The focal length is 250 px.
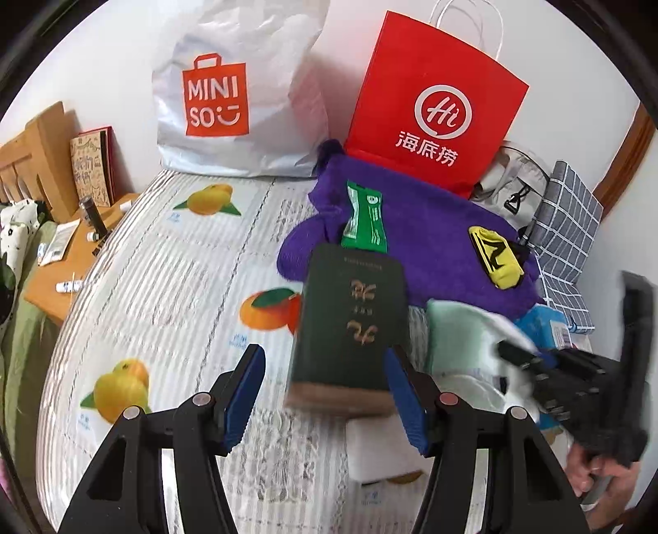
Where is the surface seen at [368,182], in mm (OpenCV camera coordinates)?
(63, -149, 343)

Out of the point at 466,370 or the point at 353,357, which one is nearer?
the point at 353,357

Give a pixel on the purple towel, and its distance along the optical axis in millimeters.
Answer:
(432, 229), 339 millimeters

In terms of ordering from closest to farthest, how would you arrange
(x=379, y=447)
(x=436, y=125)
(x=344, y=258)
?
(x=379, y=447)
(x=344, y=258)
(x=436, y=125)

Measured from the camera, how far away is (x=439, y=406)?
7.0 cm

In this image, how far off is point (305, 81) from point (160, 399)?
13.26 inches

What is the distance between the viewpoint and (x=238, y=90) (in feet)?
0.62

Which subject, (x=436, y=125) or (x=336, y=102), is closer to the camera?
(x=436, y=125)

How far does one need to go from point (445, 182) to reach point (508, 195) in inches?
5.41

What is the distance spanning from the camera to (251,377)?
9.3 cm

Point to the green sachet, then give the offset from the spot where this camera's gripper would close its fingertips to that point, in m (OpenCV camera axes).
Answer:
(364, 217), offset (0.049, -0.119, 0.172)

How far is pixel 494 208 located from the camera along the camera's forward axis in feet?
1.21

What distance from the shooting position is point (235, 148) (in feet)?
0.84

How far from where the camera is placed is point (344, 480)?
0.15 m

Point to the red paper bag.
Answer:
(435, 107)

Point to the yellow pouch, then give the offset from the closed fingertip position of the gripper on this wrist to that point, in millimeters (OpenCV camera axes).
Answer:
(496, 255), offset (257, -80, 185)

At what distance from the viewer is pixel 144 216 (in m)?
0.25

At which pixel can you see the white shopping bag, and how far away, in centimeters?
(230, 95), 19.2 centimeters

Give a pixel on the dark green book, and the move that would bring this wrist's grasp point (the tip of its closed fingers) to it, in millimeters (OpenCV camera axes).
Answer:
(350, 321), offset (17, -12, 32)

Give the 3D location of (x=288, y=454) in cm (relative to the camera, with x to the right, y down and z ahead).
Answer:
(-2.8, 12.7, 15.9)

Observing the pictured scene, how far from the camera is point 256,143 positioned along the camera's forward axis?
0.25m

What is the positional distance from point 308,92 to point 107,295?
0.31m

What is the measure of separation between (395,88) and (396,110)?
3.3 cm
